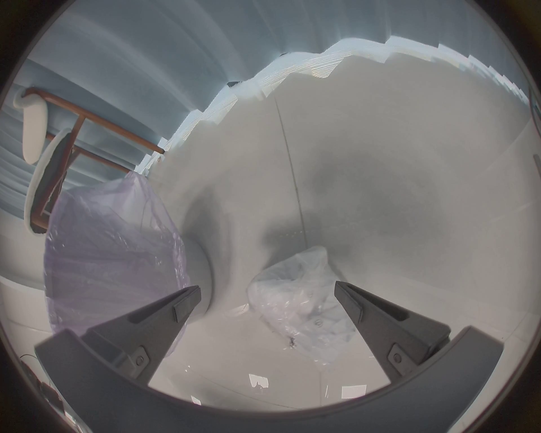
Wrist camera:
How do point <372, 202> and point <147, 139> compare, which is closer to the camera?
point <372, 202>
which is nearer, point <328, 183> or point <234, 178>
point <328, 183>
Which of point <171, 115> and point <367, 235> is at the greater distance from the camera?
point <171, 115>
